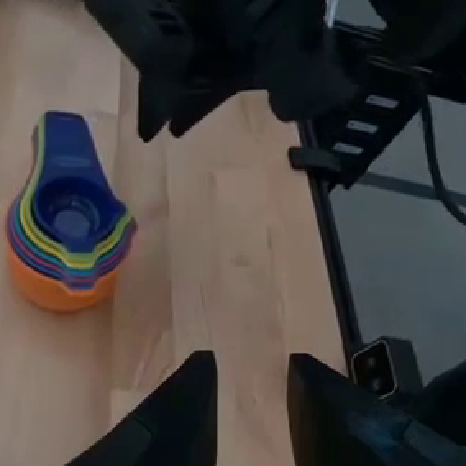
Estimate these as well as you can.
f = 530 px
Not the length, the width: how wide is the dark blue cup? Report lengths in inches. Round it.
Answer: 2 in
